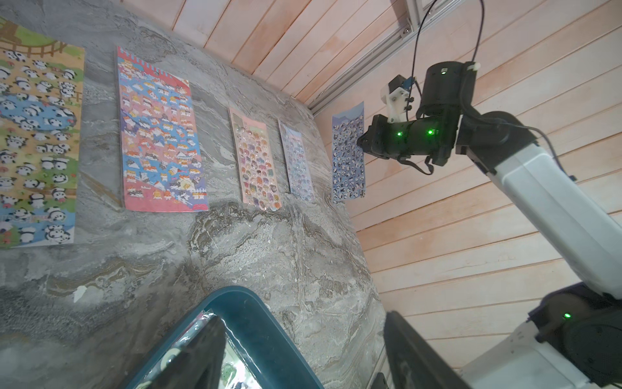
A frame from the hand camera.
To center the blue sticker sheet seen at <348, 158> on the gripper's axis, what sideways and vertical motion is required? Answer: 92 mm right, 49 mm down.
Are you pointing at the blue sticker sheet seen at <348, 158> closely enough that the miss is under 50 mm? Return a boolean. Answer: False
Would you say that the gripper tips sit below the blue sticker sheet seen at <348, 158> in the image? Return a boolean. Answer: True.
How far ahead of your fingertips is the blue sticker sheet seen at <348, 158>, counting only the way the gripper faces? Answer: Roughly 389 mm.
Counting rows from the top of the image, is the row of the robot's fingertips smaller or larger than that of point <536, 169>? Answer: Larger.
